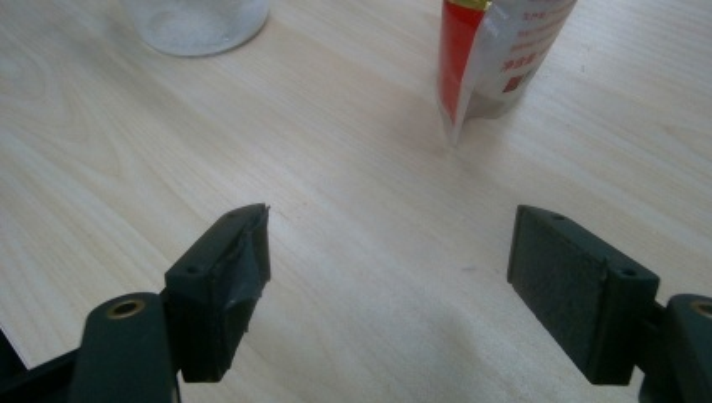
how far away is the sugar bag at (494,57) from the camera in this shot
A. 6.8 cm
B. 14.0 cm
B
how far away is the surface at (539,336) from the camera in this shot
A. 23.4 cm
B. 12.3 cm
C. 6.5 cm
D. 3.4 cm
B
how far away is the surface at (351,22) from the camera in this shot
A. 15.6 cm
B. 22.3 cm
B
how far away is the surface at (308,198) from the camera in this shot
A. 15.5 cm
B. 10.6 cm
A
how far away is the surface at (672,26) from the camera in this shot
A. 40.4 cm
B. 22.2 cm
B
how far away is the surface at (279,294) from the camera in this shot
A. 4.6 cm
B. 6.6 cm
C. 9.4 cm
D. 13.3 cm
D
